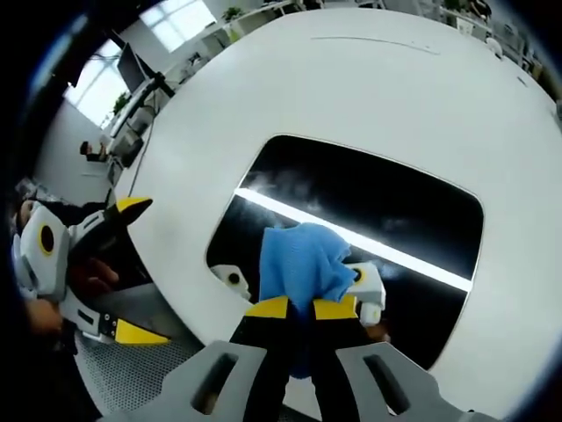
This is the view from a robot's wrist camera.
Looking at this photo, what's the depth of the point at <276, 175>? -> Approximately 17.6 cm.
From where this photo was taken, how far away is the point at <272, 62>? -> Approximately 28.8 cm.
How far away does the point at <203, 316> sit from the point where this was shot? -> Approximately 15.9 cm.
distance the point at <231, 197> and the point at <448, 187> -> Approximately 21.0 cm.
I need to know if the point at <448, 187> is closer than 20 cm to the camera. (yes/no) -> Yes.
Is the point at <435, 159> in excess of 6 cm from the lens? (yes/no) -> Yes.
